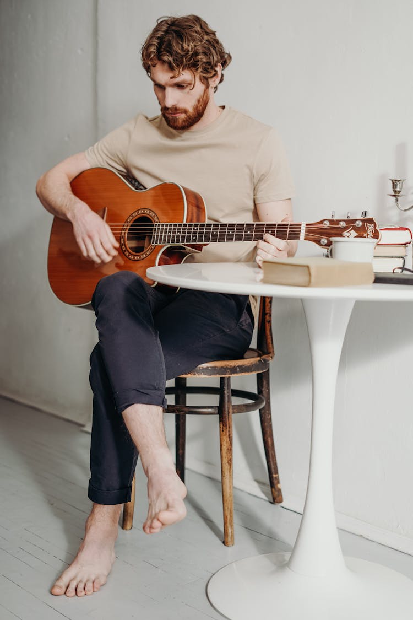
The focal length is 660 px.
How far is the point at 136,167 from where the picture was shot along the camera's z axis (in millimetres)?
2066

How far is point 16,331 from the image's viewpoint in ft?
11.4

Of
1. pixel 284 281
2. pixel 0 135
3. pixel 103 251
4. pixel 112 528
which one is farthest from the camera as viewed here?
pixel 0 135

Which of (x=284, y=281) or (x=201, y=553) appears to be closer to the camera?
(x=284, y=281)

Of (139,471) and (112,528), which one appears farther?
(139,471)

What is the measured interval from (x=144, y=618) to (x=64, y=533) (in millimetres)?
497

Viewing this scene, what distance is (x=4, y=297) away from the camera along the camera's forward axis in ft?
11.6

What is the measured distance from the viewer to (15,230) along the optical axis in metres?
3.38

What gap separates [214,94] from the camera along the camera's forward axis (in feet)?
7.39

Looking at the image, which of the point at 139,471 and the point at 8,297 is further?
the point at 8,297

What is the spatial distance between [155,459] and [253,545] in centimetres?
61

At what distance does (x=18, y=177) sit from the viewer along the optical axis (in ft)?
11.0

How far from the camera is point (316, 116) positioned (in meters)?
2.00

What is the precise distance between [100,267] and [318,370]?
31.3 inches

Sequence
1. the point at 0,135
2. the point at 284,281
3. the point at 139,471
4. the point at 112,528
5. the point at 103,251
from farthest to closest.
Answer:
the point at 0,135 → the point at 139,471 → the point at 103,251 → the point at 112,528 → the point at 284,281

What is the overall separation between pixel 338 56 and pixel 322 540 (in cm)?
134

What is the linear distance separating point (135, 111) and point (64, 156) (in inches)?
22.1

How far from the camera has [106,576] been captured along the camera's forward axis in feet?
5.04

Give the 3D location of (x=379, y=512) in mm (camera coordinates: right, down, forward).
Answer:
(495, 579, 1881)

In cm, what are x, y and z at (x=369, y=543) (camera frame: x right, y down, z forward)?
(46, 66, 185)

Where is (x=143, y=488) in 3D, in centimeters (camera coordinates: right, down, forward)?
(-21, 60, 221)

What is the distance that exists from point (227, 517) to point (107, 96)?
5.97ft

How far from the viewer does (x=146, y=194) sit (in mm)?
1894
